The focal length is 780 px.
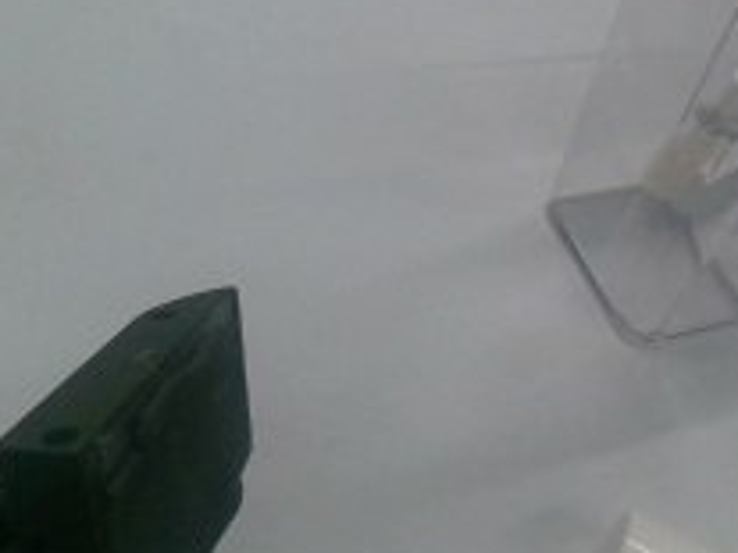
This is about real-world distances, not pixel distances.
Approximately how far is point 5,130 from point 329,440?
13.8 centimetres

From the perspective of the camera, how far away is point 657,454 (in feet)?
0.612

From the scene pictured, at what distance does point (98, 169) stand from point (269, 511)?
117 millimetres

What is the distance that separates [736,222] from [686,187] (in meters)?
0.014

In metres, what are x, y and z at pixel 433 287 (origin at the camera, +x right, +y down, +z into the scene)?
(0.018, 0.003, 0.216)

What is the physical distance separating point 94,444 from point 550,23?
11.41 inches

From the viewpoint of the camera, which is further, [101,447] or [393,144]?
[393,144]

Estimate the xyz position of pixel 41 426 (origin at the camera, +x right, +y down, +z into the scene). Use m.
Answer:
(-0.028, 0.013, 0.070)

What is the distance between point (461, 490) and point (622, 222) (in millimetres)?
83

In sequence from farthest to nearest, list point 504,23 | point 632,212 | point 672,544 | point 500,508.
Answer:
point 504,23, point 632,212, point 500,508, point 672,544

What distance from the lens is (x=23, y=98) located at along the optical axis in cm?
25.0

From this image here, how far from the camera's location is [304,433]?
7.21 inches

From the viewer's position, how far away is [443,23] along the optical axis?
304mm

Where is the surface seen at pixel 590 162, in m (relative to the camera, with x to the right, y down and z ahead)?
(0.062, -0.032, 0.214)

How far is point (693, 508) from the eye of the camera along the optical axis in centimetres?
17.8

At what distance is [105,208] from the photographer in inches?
8.82

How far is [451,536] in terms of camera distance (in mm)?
169

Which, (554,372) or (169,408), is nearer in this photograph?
(169,408)

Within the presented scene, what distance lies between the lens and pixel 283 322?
20.4cm

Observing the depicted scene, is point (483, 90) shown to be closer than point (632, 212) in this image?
No

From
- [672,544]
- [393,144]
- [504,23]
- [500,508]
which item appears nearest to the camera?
[672,544]

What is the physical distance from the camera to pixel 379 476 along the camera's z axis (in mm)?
178

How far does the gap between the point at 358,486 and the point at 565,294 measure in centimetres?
8.5
